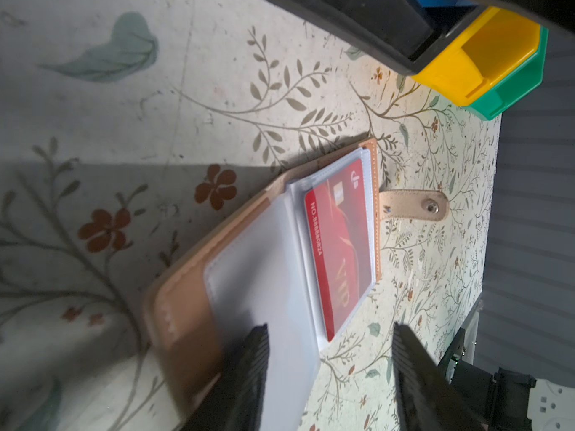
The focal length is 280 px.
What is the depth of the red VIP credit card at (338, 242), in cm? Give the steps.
True size ~ 8.3 cm
Endpoints: (332, 175), (346, 319)
Size in pixels = sqrt((346 - 332)**2 + (319 - 175)**2) = 145 px
Distance from the camera = focal length * true size / size in pixels = 280 * 8.3 / 145 = 16.0 cm
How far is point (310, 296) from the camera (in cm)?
14.4
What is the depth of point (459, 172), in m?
0.38
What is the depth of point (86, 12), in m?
0.07
